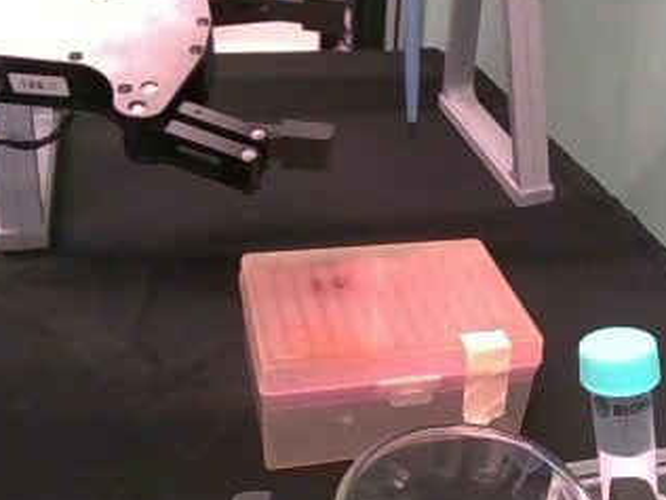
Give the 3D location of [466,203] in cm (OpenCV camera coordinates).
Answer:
(8.9, -3.1, 54.2)

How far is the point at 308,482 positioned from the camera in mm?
340

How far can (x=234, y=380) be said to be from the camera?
0.39 m

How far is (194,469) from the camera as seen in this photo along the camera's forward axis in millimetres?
344

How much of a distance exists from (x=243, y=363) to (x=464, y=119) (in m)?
0.31

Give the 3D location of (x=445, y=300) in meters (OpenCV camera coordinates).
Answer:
(0.050, 0.022, 0.360)

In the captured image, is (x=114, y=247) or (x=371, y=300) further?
(x=114, y=247)

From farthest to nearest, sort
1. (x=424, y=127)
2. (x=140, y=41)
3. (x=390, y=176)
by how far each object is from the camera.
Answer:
(x=424, y=127)
(x=390, y=176)
(x=140, y=41)

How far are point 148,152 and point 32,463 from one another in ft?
0.45

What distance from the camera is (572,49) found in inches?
43.34

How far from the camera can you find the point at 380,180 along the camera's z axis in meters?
0.56

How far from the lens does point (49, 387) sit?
382mm

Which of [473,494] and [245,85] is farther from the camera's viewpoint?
[245,85]

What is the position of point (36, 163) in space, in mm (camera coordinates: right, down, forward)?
(-157, -47, 457)

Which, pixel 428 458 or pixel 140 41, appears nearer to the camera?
pixel 428 458

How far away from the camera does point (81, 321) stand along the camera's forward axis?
421mm

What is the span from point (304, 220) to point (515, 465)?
369mm

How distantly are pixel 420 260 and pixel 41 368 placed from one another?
18.0 cm

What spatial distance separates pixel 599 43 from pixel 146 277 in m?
0.78

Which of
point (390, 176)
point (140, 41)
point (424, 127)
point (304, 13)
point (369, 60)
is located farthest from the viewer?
point (369, 60)

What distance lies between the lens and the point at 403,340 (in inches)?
13.31

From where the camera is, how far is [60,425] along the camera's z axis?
363mm

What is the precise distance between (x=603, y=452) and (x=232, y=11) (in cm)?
22.4
